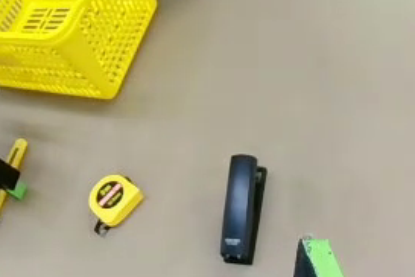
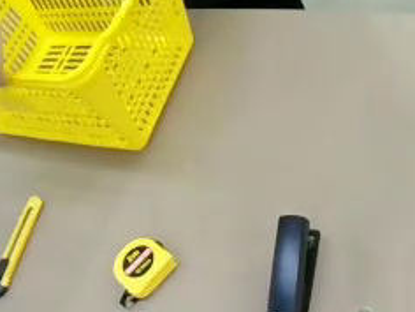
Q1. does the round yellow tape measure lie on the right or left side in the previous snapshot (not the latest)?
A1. Left.

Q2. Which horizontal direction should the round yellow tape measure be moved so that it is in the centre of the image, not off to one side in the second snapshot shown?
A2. Right.

